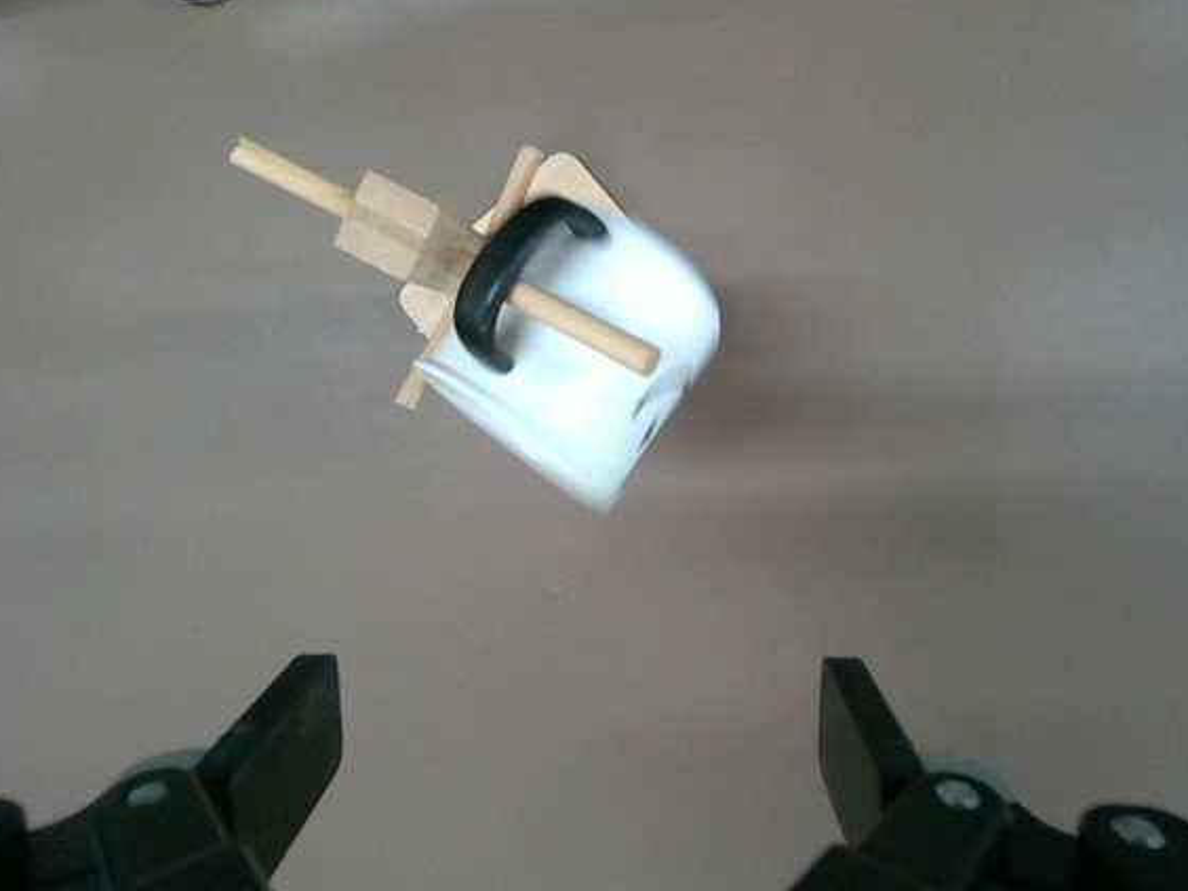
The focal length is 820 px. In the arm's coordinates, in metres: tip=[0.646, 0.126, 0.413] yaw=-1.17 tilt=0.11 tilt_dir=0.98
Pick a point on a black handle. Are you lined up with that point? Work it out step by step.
Black handle: pixel (496, 268)
Spot straight below the gripper: (656, 486)
Error right in the image ≈ -0.034 m
Error up in the image ≈ 0.101 m
Image right, in the arm's axes = (cos(yaw), sin(yaw)) = (cos(-1.17), sin(-1.17)) = (0.390, -0.921)
Image up, in the arm's axes = (-sin(yaw), cos(yaw)) = (0.921, 0.390)
Move = error right × image right + error up × image up = -0.034 × (0.390, -0.921) + 0.101 × (0.921, 0.390) = (0.080, 0.071) m
Goal = tip + move = (0.646, 0.126) + (0.080, 0.071) = (0.726, 0.197) m
Distance to move = √(0.080² + 0.071²) = 0.107 m
Lined up (within 0.02 m)? 0.107 ≥ 0.02, so no
